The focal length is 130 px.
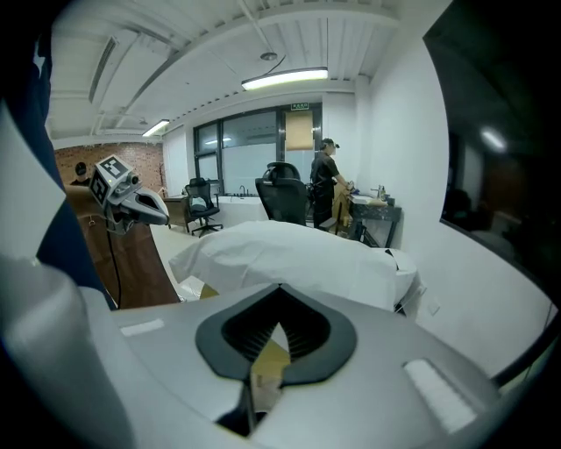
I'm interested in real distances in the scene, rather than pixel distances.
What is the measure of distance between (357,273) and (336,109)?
2822 mm

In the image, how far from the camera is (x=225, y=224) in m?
2.772

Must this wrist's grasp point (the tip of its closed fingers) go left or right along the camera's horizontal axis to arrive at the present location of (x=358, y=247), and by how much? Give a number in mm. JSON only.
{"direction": "right", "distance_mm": 222}

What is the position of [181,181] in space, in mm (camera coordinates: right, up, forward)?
(-3037, 1178, 3384)

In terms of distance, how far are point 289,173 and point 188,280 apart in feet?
5.229

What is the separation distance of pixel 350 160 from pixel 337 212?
97.1 centimetres

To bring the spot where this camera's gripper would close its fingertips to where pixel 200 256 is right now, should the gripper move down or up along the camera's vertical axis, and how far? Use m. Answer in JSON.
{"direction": "down", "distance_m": 0.058}

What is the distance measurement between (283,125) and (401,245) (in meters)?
2.977

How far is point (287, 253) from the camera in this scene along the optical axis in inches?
12.07

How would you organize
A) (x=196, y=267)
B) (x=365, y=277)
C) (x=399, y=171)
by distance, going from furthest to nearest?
(x=399, y=171), (x=196, y=267), (x=365, y=277)

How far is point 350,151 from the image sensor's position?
6.700 feet

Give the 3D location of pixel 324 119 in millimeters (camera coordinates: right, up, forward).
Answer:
(806, 1845, 2034)

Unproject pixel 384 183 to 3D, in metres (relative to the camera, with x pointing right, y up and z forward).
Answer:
(1.291, 0.452, 1.380)

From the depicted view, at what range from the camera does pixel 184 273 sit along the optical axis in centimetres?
36.8

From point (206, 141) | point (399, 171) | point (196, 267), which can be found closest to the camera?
point (196, 267)

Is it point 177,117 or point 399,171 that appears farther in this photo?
point 177,117

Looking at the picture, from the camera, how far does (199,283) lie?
49.78 inches

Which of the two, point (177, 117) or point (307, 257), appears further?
point (177, 117)

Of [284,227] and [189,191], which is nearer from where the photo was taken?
[284,227]

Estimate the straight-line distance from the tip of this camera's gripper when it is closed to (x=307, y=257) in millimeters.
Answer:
200

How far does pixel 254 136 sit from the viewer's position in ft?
9.187

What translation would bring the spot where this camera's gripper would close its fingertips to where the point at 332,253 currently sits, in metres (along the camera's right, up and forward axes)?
(0.131, -0.029, 0.194)

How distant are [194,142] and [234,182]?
1922 millimetres

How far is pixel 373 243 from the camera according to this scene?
136.5 centimetres

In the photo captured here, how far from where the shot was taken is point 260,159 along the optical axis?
2935 mm

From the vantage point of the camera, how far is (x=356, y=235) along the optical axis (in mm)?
1433

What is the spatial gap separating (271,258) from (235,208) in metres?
2.482
